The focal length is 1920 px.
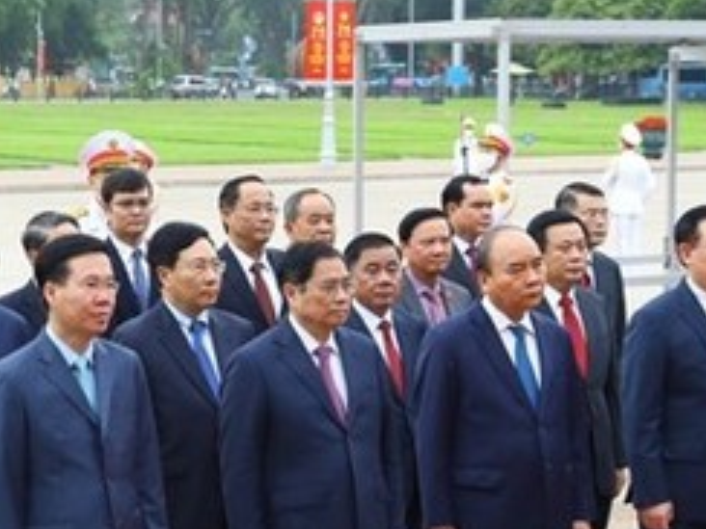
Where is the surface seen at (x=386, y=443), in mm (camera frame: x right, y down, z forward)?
(90, 492, 5304)

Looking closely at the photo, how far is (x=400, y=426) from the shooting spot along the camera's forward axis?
5.45 m

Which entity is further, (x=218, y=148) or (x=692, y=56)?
(x=218, y=148)

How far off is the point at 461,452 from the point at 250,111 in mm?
65228

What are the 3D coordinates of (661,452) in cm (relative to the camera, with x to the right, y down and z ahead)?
(91, 56, 583)

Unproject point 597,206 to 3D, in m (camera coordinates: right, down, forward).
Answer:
(0.98, -0.23, 7.85)

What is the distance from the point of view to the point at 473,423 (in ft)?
18.1

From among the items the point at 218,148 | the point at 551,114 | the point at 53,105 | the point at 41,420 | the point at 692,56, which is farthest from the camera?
the point at 53,105

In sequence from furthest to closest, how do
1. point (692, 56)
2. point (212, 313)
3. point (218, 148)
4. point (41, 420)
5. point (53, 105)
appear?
point (53, 105)
point (218, 148)
point (692, 56)
point (212, 313)
point (41, 420)

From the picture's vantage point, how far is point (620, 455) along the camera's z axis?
20.7ft

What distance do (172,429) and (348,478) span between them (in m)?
0.66

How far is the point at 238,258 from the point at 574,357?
58.8 inches

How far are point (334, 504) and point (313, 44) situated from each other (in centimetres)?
2973

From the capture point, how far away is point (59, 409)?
4773 millimetres

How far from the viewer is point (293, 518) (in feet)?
16.7

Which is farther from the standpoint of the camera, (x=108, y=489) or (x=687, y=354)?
(x=687, y=354)

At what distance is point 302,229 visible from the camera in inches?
261

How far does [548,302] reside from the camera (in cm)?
614

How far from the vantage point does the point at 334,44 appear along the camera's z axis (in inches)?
1351

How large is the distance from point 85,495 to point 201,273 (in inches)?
34.5

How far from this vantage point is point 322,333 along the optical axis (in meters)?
5.20

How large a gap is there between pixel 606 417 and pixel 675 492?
0.45m
